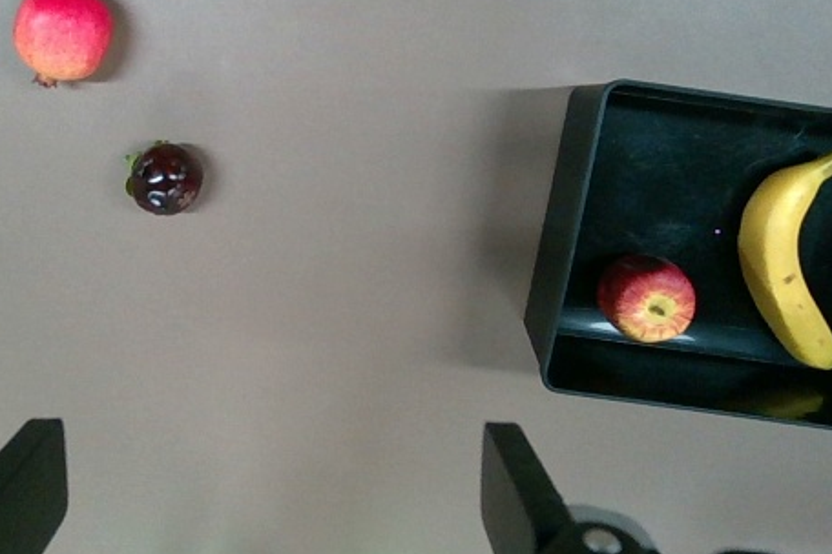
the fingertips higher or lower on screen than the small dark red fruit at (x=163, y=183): lower
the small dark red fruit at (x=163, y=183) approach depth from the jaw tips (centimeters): 41.5
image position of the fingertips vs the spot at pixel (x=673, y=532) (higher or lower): higher
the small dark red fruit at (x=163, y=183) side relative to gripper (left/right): left
